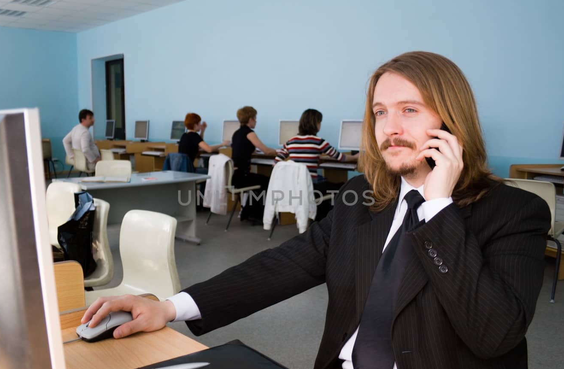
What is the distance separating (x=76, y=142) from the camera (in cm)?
795

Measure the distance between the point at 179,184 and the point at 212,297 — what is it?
393cm

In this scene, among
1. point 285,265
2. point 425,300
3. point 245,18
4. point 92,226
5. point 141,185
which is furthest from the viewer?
point 245,18

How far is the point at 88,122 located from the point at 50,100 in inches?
134

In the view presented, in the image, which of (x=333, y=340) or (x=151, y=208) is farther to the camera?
(x=151, y=208)

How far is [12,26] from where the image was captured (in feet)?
32.4

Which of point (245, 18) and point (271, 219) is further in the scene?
point (245, 18)

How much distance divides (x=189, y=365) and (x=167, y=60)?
26.5 ft

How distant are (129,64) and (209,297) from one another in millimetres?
8882

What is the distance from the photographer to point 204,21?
7639 mm

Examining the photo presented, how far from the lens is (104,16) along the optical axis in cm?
910

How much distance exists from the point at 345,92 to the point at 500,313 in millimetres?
5093

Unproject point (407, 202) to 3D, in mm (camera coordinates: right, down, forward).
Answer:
(280, 41, 1171)

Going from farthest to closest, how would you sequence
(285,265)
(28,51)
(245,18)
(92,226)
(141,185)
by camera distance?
(28,51) > (245,18) > (141,185) > (92,226) > (285,265)

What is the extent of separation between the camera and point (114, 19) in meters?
9.38

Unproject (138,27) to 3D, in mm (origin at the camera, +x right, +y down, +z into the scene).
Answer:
(-2454, -2677, 8979)

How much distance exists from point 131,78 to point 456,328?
29.9ft

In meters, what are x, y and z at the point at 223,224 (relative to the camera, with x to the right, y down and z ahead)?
(-0.66, 0.45, 5.89)

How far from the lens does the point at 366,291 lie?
113 cm

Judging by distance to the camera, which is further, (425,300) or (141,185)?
(141,185)

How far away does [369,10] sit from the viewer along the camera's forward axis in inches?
219

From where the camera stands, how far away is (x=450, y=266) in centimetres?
97

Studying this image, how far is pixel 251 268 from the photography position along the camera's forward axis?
3.98ft
